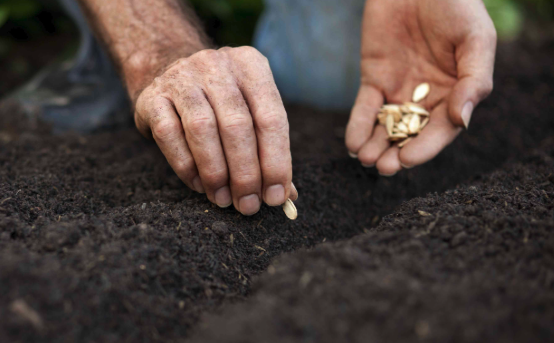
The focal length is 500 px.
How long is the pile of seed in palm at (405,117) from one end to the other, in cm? Best guess, 4.3cm.
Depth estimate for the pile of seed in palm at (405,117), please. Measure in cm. That's 32.5cm.
